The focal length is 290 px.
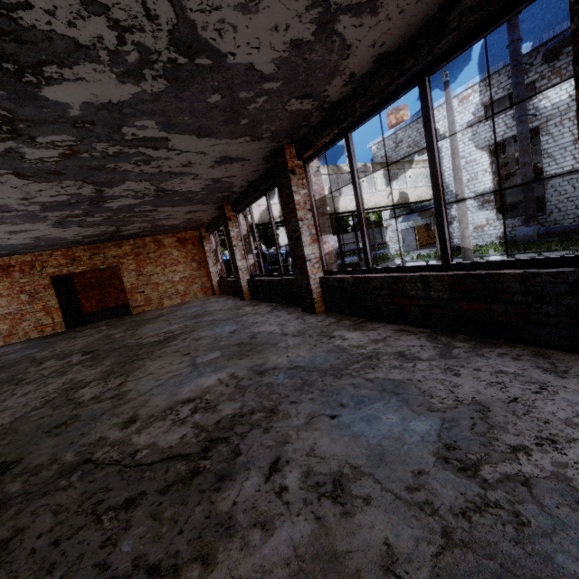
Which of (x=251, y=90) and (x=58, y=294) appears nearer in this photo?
(x=251, y=90)

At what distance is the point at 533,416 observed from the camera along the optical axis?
1.78 meters

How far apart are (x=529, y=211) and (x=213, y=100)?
20975 mm

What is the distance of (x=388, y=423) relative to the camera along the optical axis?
1.99 m

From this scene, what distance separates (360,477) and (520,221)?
23.6 m

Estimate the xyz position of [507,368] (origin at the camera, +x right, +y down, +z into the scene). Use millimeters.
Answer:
(1791, 649, 2373)

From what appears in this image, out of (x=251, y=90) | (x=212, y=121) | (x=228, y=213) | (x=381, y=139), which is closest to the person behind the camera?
(x=251, y=90)

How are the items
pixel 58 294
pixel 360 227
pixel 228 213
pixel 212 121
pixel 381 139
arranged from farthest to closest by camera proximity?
pixel 381 139 → pixel 58 294 → pixel 228 213 → pixel 360 227 → pixel 212 121

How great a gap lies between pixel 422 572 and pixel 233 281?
10461 mm

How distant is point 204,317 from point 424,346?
246 inches

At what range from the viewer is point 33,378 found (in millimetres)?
5113

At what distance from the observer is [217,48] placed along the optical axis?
103 inches

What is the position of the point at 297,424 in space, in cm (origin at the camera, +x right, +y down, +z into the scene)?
(6, 102, 219)

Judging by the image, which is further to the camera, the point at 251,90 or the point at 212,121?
the point at 212,121

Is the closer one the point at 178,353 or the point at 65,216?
the point at 178,353

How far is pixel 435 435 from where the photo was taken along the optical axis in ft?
5.87

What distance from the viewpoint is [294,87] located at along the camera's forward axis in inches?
137

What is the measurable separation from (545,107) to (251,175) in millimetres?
20118

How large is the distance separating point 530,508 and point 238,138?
5103mm

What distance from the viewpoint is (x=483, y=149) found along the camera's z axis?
1998cm

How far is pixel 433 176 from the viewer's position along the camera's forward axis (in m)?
3.23

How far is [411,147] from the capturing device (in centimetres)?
2473

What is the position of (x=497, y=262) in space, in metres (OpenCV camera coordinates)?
(2.05, -0.26, 2.87)
